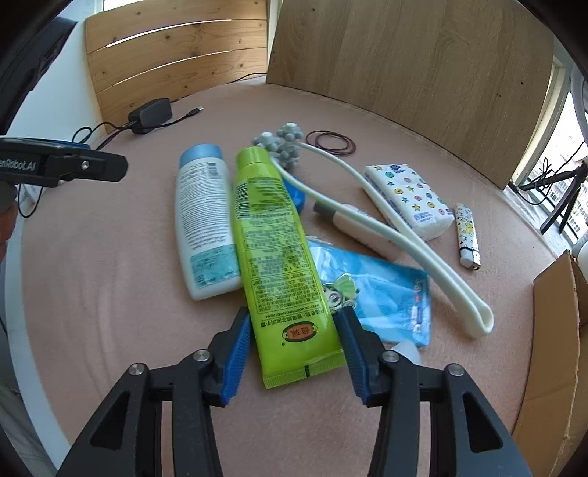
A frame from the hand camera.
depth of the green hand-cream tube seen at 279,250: 12 centimeters.
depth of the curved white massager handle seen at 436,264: 13 centimeters.
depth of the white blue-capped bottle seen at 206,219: 13 centimeters.
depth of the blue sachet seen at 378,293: 13 centimeters.
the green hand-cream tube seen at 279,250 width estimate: 4 centimeters.
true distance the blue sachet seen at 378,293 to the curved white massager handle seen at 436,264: 4 centimeters.
